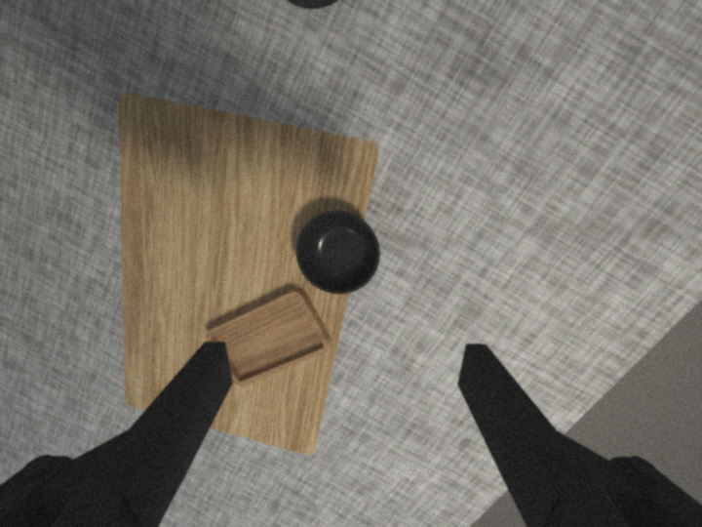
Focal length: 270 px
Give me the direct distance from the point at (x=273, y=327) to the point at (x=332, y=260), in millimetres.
103
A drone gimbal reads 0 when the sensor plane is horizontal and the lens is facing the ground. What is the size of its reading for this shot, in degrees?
15
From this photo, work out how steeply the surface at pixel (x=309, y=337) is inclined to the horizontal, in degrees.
0
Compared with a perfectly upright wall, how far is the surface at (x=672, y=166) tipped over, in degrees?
90
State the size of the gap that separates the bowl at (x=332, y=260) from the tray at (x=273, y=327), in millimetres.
24
